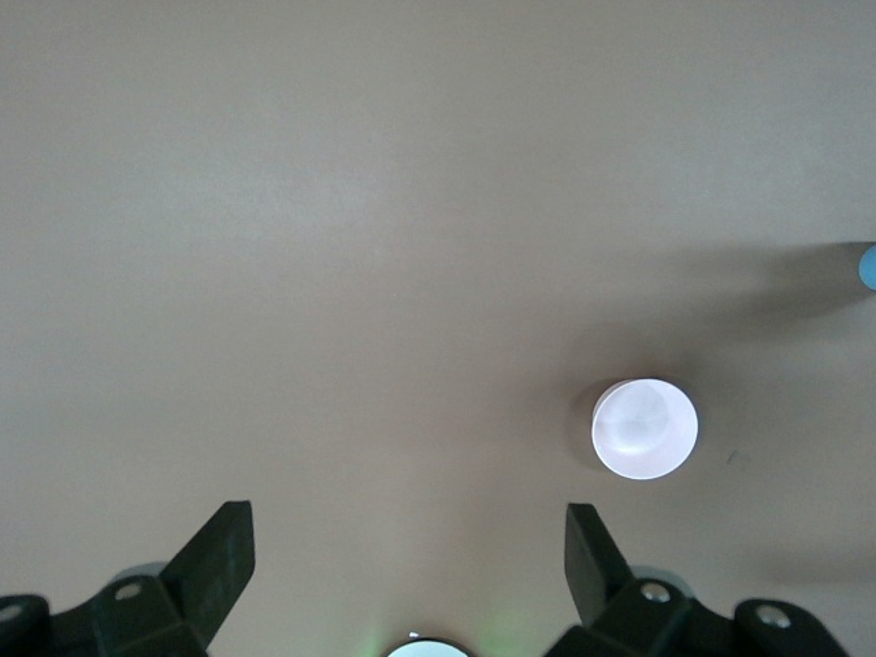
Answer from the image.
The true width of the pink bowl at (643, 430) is 12.3 centimetres.
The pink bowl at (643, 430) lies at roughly 63.9 centimetres from the camera.
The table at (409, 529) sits 67.2 centimetres from the camera.
